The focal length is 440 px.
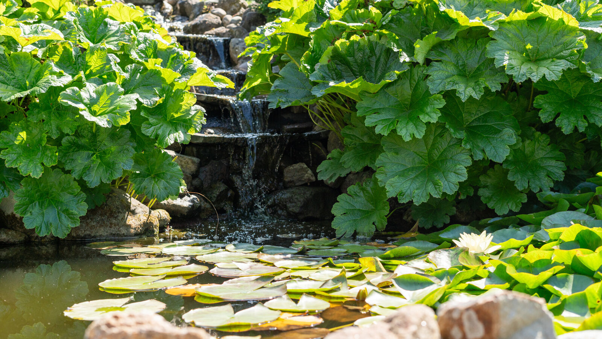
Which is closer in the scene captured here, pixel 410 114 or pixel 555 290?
pixel 555 290

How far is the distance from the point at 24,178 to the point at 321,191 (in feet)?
7.89

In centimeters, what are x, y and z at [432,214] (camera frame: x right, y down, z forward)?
(83, 28, 275)

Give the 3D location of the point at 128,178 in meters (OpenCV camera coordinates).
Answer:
(-1.16, 0.06, 2.93)

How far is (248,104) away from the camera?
5160 mm

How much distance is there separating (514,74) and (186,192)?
2.58m

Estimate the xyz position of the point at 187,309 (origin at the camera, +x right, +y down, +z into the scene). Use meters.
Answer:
(-0.38, 0.46, 1.45)

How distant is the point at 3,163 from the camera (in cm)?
246

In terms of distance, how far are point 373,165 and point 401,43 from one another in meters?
0.75

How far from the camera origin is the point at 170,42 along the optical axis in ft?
10.4

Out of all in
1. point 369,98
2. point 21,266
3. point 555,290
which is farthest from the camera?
point 369,98

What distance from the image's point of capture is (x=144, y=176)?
2666 mm

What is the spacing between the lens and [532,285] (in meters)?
1.36

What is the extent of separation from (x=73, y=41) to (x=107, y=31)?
20 centimetres

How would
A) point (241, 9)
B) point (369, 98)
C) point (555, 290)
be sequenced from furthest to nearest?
point (241, 9) > point (369, 98) > point (555, 290)

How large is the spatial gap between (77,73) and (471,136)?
228cm

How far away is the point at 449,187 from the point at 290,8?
66.7 inches

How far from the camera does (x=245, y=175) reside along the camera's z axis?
14.2 ft

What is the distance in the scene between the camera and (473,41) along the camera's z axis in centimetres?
242

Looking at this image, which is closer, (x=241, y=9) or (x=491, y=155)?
(x=491, y=155)

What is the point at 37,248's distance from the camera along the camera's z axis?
2516mm

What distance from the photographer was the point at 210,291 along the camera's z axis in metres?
1.55
